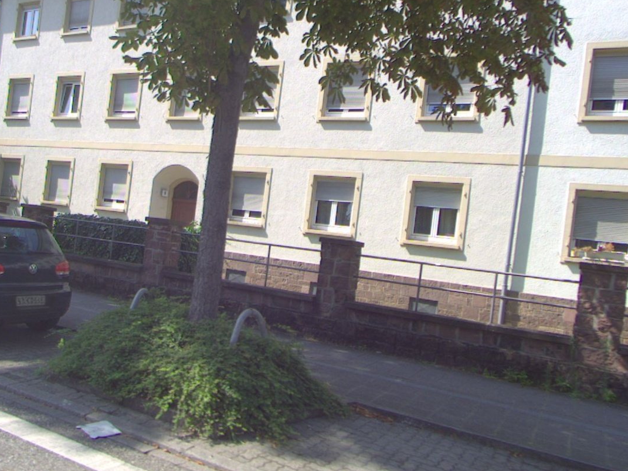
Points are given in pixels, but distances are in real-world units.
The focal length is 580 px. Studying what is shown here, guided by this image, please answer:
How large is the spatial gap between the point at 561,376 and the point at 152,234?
7098 millimetres

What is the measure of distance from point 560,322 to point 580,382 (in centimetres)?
614

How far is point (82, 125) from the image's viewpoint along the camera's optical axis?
19.9 meters

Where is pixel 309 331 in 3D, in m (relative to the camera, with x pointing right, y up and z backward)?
(-0.09, -1.46, -9.19)

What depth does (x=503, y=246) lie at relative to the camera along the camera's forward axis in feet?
46.0

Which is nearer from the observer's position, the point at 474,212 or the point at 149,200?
the point at 474,212

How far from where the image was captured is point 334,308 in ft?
30.0

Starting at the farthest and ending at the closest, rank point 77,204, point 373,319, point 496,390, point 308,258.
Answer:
point 77,204, point 308,258, point 373,319, point 496,390

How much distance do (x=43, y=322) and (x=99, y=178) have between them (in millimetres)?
13038

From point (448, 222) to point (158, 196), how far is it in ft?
30.1

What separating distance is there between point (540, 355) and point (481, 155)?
24.0 ft

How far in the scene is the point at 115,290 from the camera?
10.9 m

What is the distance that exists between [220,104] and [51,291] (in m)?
3.19

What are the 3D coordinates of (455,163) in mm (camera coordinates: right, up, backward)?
(3392, 1666, -14593)

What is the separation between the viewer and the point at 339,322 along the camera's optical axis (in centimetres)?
902

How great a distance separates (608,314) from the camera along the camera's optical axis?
303 inches

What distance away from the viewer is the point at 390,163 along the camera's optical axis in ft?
50.0

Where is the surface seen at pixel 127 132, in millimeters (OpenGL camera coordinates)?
(-6280, 3328, -18968)

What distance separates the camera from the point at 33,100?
21006 mm

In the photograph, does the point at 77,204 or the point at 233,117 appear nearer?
the point at 233,117

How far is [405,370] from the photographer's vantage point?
301 inches

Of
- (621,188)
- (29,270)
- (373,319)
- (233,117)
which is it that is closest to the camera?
(233,117)

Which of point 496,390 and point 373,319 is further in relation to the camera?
point 373,319
